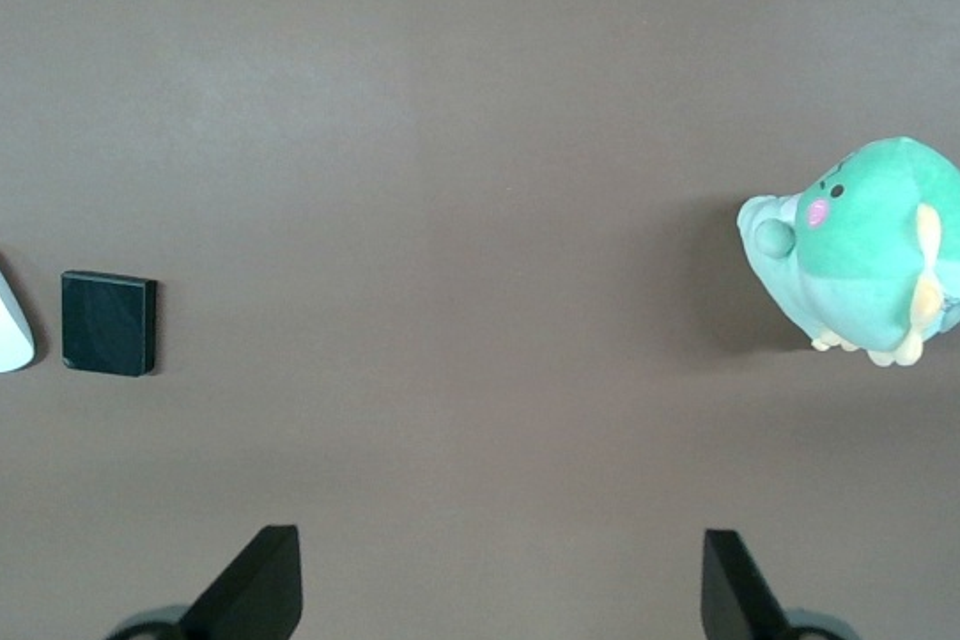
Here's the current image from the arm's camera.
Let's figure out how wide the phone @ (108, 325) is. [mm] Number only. 79
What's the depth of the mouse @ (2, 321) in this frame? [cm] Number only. 58.4
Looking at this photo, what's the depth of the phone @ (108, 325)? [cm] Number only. 57.7
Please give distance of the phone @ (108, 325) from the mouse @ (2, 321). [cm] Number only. 9.7
